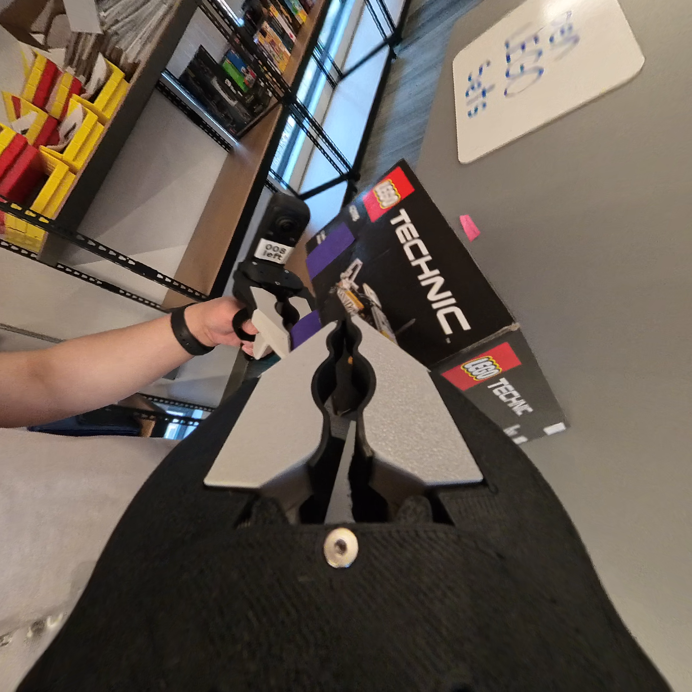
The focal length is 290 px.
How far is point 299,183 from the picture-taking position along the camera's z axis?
96.47 inches

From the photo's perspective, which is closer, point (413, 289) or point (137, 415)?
point (413, 289)

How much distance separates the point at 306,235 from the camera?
6.837 ft

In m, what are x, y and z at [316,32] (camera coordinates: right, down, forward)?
(-0.177, -1.889, 1.750)

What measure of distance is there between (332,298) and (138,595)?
0.148 metres

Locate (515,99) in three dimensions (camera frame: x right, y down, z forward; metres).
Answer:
(0.275, -0.400, 0.471)

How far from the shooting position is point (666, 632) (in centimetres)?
21.8

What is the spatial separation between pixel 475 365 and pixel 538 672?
0.343ft

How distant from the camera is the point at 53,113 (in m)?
1.160

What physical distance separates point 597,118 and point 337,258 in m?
0.457

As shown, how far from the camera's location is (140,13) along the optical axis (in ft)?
3.547

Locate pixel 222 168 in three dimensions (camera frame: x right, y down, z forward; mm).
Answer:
(-818, -1176, 1923)

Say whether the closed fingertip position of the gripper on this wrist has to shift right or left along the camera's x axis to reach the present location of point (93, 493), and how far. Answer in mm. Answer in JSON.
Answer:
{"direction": "left", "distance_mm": 247}

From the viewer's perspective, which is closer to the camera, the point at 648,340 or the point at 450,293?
the point at 450,293

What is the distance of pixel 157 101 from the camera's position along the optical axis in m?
1.679

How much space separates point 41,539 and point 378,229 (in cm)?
35.6

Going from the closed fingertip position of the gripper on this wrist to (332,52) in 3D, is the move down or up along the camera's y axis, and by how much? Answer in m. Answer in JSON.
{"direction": "up", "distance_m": 2.698}

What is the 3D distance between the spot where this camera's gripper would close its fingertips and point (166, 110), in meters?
2.332

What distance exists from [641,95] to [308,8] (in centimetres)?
246.5

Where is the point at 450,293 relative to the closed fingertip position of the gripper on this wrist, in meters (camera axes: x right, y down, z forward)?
(0.048, -0.010, -0.024)

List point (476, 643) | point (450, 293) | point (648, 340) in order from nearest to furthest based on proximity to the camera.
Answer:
point (476, 643)
point (450, 293)
point (648, 340)

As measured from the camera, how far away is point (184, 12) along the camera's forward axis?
119.5 centimetres

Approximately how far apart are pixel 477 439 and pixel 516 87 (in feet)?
2.148

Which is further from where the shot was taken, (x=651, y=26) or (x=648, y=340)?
(x=651, y=26)

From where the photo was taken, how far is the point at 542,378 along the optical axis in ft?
0.522

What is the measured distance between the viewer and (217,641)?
0.133ft

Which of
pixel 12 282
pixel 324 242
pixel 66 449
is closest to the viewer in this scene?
pixel 324 242
